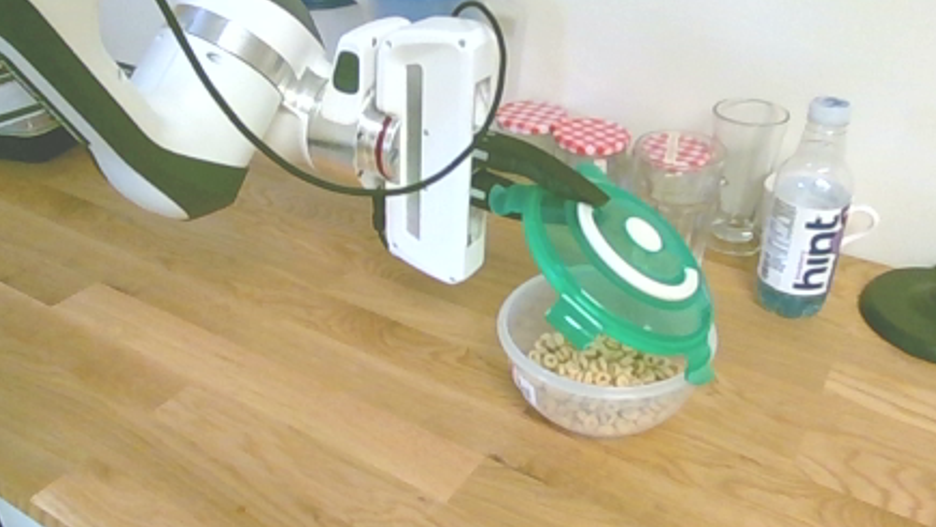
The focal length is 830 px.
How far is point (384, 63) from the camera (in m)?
0.576
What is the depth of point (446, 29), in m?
0.554
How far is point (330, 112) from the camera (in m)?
0.603
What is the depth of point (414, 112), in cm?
59.4
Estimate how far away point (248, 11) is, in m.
0.556
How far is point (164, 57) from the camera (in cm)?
54.7
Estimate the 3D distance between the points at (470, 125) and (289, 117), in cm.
14.6
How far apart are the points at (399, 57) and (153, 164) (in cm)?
17.5
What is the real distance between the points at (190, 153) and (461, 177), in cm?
18.3
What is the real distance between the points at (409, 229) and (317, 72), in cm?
13.8
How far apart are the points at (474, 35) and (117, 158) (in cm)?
23.9
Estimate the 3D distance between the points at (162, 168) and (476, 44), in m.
0.217
